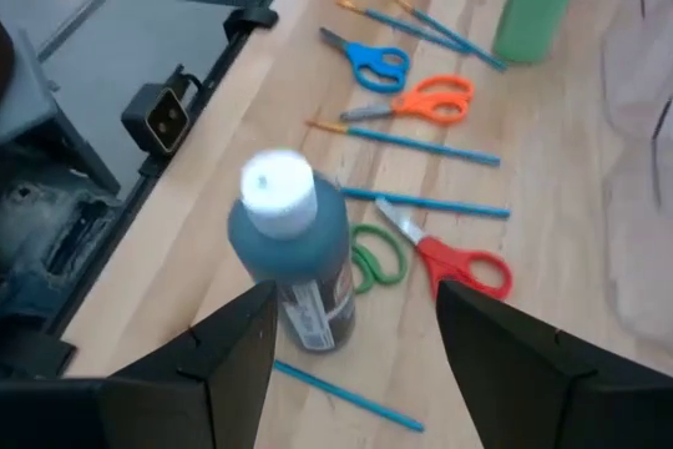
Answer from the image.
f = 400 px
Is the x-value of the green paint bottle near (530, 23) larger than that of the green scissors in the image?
yes
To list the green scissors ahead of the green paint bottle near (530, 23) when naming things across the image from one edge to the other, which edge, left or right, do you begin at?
left
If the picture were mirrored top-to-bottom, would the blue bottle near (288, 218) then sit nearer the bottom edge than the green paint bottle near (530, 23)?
no
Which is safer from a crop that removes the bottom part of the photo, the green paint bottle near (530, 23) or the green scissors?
the green paint bottle
